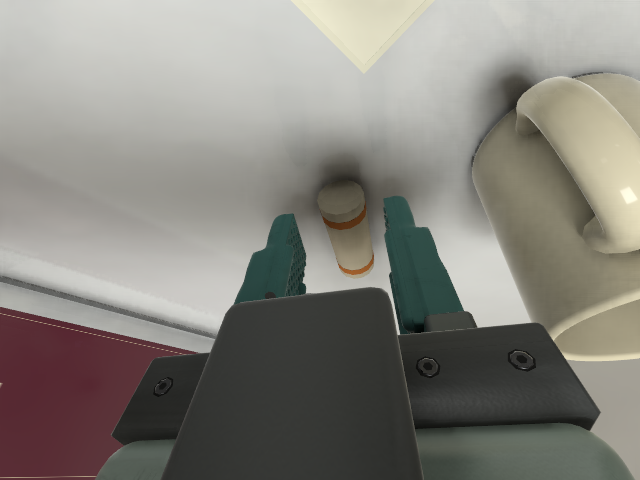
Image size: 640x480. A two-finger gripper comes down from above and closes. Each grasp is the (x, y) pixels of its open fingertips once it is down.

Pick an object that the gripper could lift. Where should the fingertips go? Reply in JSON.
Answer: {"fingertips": [[313, 231], [385, 220]]}

